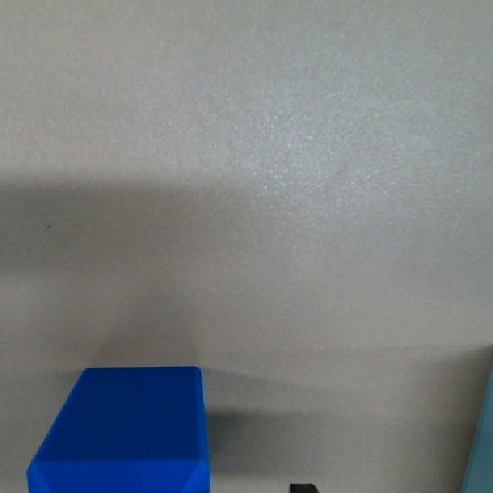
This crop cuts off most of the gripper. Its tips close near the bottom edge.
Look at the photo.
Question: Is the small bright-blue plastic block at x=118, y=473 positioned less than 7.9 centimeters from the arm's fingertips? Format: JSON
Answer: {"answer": true}

